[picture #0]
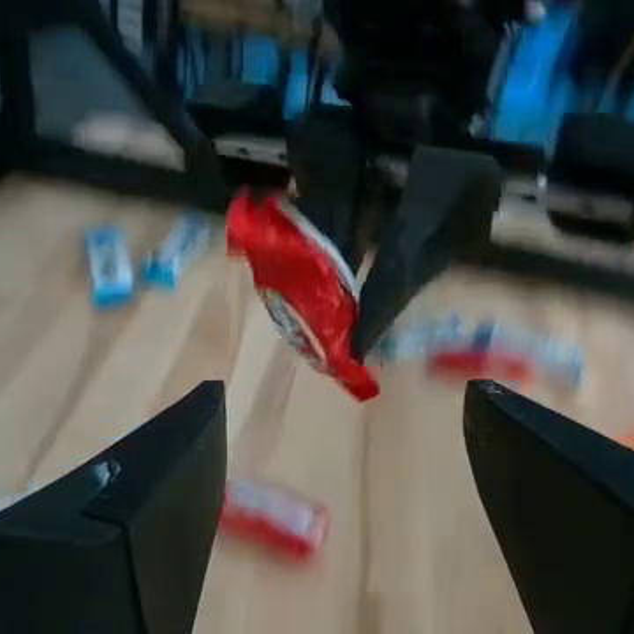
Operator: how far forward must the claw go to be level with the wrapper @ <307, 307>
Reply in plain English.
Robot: About 6.7 centimetres, forward only.
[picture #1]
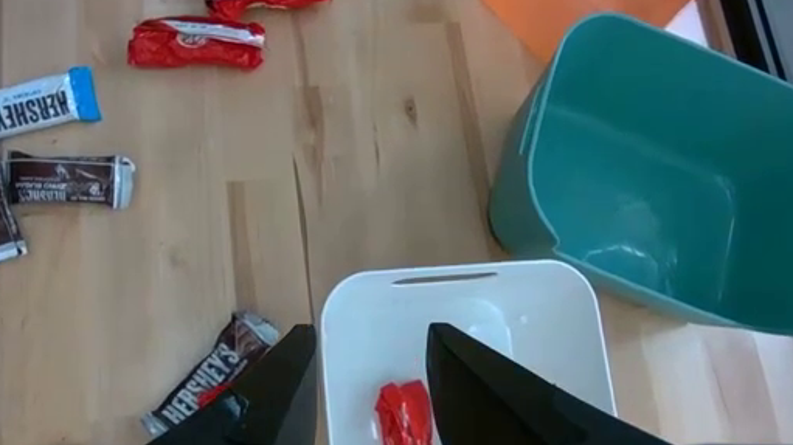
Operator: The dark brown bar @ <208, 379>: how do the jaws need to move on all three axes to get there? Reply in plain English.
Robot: Shift 8.2 centimetres to the left, 10.3 centimetres down and 14.6 centimetres forward.
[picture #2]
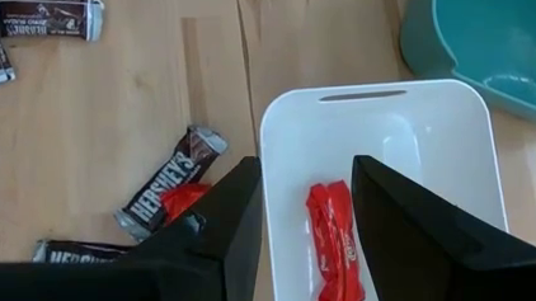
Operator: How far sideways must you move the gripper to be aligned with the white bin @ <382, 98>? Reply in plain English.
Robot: Close to 5.7 centimetres to the right.
